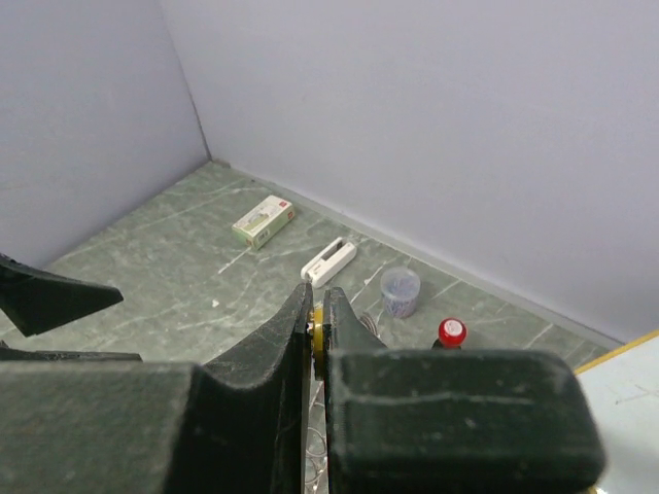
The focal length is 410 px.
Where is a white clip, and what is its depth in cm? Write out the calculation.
Location: (340, 252)
Opposite edges: (320, 252), (337, 271)
Apparent size = √((337 − 320)² + (271 − 252)²) = 25 px
Actual size ≈ 4.4 cm
Depth = focal length × actual size / apparent size = 410 × 4.4 / 25 = 72.2 cm
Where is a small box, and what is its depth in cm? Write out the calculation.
Location: (257, 226)
Opposite edges: (241, 241), (286, 201)
Apparent size = √((286 − 241)² + (241 − 201)²) = 60 px
Actual size ≈ 11.6 cm
Depth = focal length × actual size / apparent size = 410 × 11.6 / 60 = 79.3 cm
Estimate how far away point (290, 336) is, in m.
0.093
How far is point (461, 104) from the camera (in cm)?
51.9
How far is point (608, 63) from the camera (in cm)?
39.6
